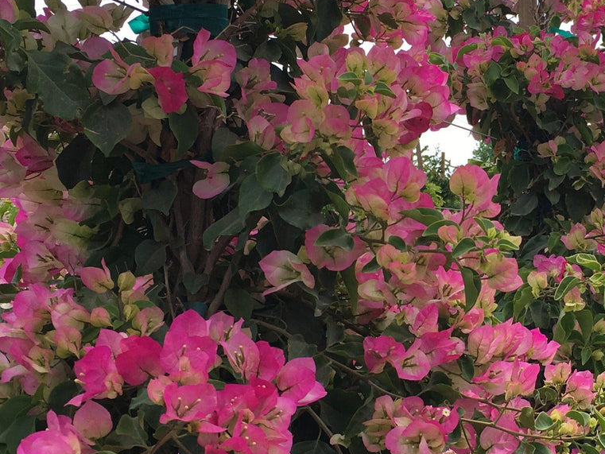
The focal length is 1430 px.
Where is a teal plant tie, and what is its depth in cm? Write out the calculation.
Pixel: (184, 18)
Endpoints: (127, 24), (228, 17)
Size in the image = sqrt((228 - 127)^2 + (24 - 17)^2) = 101 px
Real size ≈ 12.9 cm
Distance from the camera = focal length * real size / size in the image = 1430 * 12.9 / 101 = 182.6 cm
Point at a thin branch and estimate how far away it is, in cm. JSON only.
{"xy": [338, 452], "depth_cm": 177.3}
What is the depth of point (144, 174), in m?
1.79
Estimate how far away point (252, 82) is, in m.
1.82
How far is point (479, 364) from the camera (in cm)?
177.9
